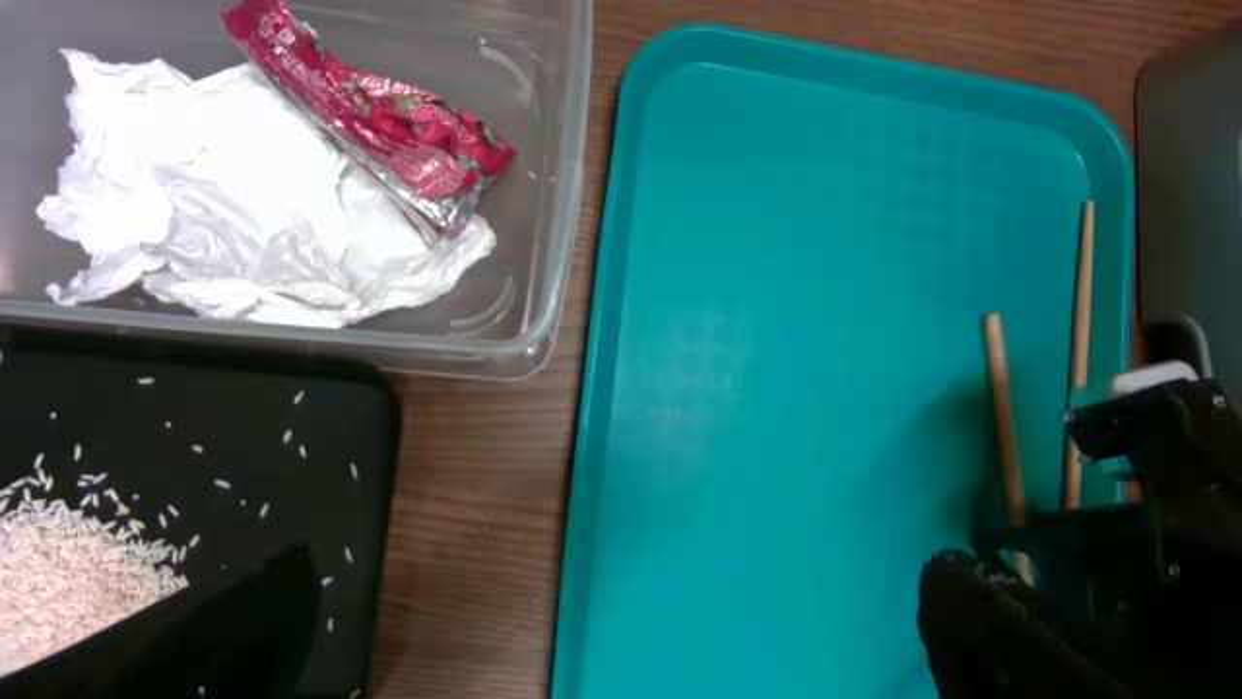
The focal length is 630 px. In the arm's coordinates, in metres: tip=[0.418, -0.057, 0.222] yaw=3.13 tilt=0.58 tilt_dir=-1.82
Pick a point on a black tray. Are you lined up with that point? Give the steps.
Black tray: pixel (292, 447)
Going straight down, the gripper lands at: (548, 466)
Offset right in the picture: about -0.122 m
Offset up in the picture: about 0.009 m
Picture right, in the arm's axes = (cos(yaw), sin(yaw)) = (cos(3.13), sin(3.13)) = (-1.000, 0.012)
Picture up, in the arm's axes = (-sin(yaw), cos(yaw)) = (-0.012, -1.000)
Move = offset right * picture right + offset up * picture up = -0.122 * (-1.000, 0.012) + 0.009 * (-0.012, -1.000) = (0.122, -0.010) m
New position = tip + move = (0.418, -0.057) + (0.122, -0.010) = (0.540, -0.067) m
Length of the move = sqrt(0.122^2 + (-0.010)^2) = 0.122 m
Lined up (within 0.02 m)? 0.122 >= 0.02, so no
